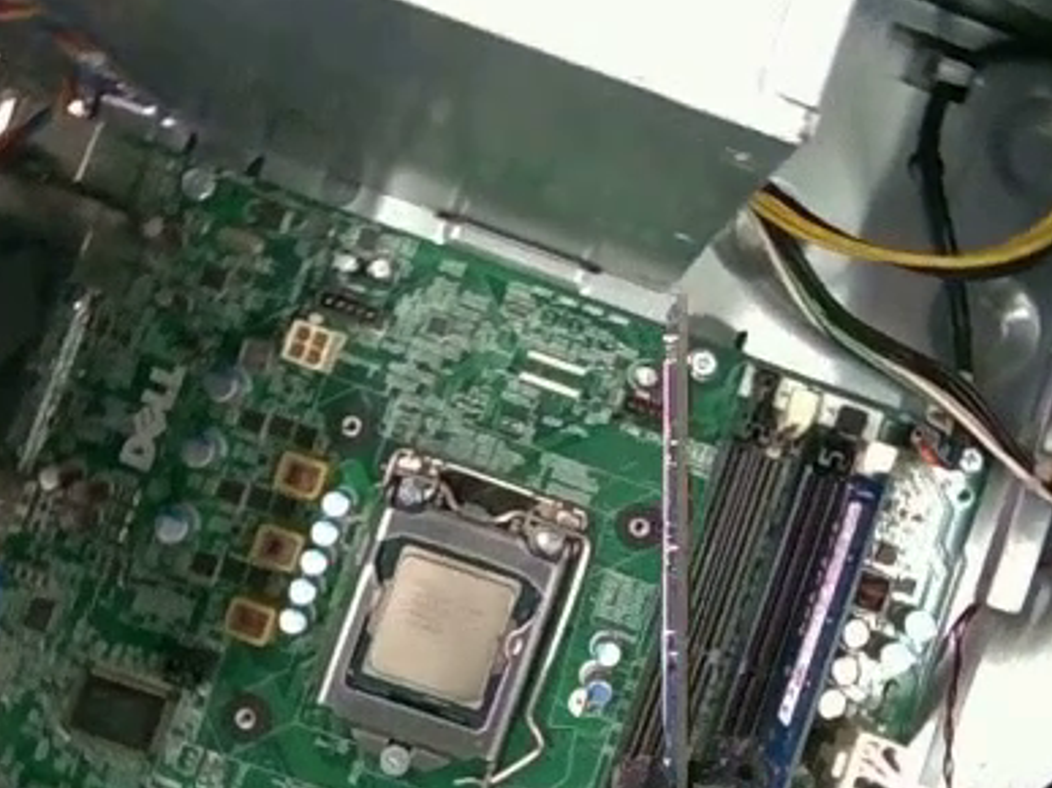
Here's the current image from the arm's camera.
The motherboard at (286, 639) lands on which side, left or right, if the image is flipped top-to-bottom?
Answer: left
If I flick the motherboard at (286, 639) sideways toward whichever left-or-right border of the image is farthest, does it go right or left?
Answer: right
